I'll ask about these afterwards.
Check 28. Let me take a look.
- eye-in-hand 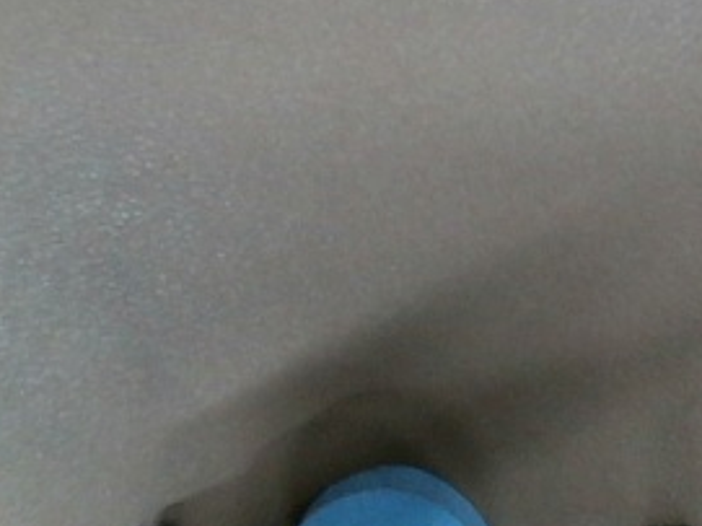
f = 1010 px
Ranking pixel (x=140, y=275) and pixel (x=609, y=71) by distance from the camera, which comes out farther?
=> Pixel (x=140, y=275) is more distant.
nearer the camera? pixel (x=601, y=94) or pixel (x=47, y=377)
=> Looks like pixel (x=601, y=94).
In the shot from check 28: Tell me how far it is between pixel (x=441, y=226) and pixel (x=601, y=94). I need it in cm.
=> Close to 2.9 centimetres.
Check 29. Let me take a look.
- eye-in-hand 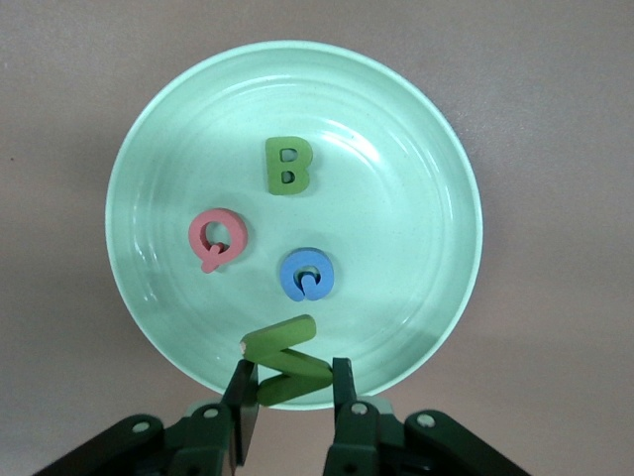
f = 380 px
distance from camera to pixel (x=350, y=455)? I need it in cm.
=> Depth: 8.9 centimetres.
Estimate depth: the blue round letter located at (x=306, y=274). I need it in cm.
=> The depth is 22.2 centimetres.
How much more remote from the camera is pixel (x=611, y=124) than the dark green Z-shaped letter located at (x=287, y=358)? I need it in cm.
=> 5.0 centimetres.
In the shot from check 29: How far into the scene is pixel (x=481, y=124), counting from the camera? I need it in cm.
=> Around 20.6 centimetres.
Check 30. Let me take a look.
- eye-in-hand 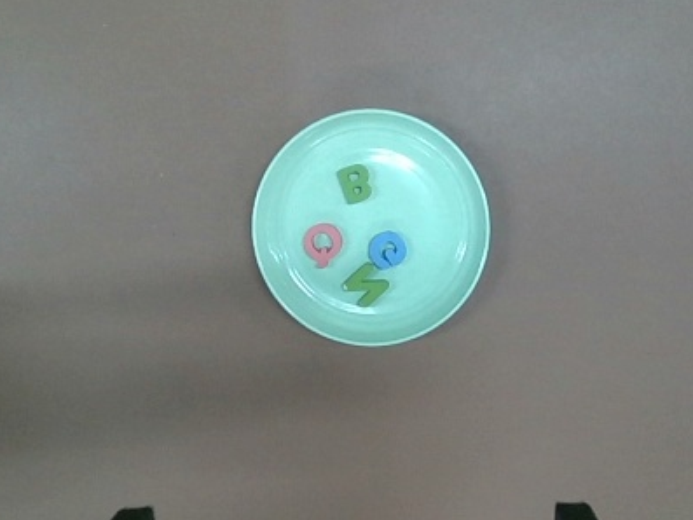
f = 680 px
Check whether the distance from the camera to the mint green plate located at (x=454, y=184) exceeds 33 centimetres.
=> Yes
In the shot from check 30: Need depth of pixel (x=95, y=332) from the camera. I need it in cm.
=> About 62.8 centimetres.
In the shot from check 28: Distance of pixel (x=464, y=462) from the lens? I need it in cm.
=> That's 14.9 centimetres.
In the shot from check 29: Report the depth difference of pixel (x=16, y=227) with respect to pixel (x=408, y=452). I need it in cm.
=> 13.2 centimetres behind.
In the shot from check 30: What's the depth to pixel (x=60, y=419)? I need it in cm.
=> 64.3 centimetres.
